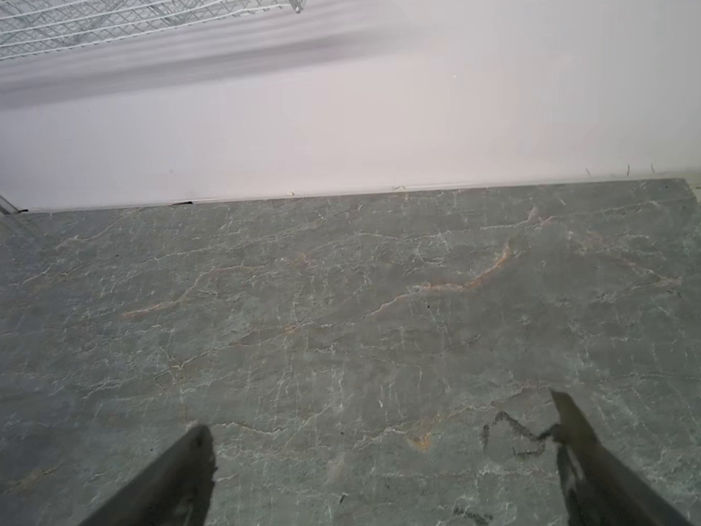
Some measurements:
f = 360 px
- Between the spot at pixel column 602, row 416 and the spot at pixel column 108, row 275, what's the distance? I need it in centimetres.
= 61.8
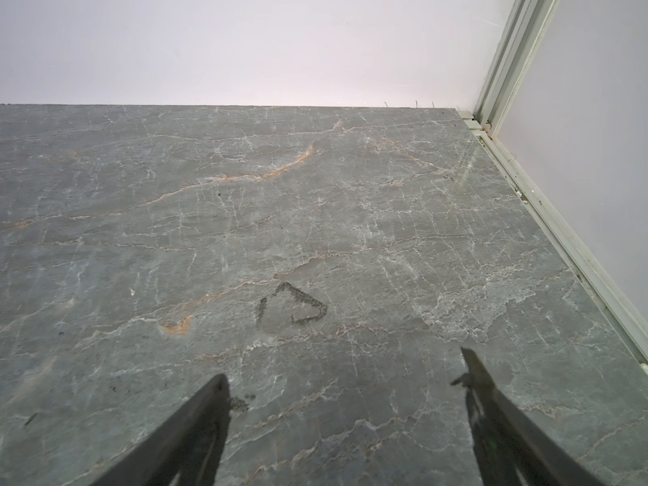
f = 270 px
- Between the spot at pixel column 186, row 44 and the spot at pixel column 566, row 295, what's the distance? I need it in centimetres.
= 47.9
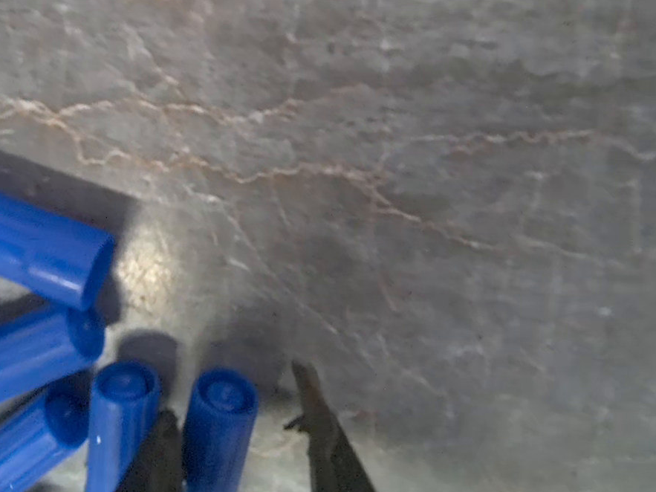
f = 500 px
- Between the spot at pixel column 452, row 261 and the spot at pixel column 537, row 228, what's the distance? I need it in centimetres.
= 1.5
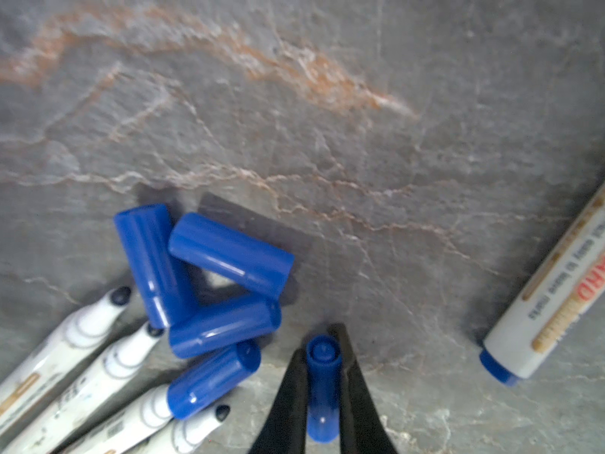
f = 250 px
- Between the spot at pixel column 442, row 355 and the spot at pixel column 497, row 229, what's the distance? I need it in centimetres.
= 4.8
